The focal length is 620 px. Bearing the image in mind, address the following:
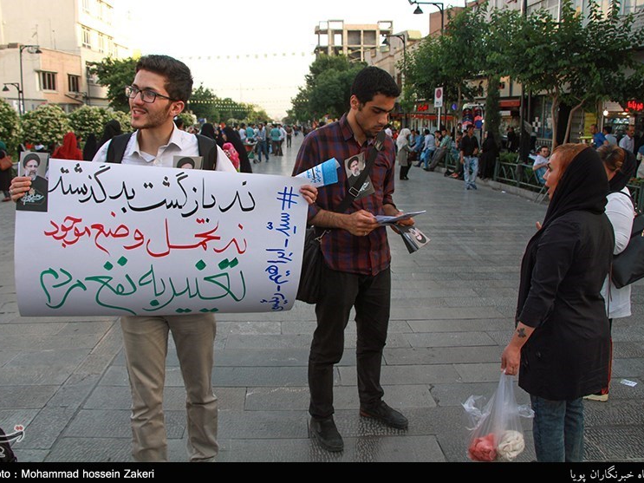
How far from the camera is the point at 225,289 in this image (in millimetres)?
2647

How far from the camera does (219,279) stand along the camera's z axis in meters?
2.63

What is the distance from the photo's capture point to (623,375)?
4.25 meters

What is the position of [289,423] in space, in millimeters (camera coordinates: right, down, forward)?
(-184, 1042, 3526)

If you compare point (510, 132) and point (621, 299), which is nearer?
point (621, 299)

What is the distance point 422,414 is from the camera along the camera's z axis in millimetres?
3642

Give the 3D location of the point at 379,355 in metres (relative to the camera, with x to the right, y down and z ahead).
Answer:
(0.32, 0.64, 3.43)

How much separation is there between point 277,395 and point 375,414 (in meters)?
0.70

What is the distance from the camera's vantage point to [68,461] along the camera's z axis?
3.04 metres

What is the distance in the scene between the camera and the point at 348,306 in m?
3.14

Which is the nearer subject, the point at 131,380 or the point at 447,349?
the point at 131,380

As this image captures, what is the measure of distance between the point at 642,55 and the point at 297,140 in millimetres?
53362

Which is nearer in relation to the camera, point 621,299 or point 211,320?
point 211,320

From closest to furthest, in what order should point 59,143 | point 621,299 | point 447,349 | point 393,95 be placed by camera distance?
point 393,95 → point 621,299 → point 447,349 → point 59,143

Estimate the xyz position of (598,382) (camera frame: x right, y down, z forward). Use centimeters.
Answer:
(117, 60, 260)

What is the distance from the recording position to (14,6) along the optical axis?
62.3 metres

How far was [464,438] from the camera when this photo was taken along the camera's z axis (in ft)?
11.1

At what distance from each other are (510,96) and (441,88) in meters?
10.8

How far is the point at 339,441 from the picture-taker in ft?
10.5

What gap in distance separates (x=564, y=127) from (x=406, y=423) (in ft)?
75.0

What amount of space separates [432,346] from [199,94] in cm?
7606

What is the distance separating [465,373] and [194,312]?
2318mm

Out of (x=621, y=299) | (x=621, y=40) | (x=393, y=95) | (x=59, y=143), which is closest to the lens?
(x=393, y=95)
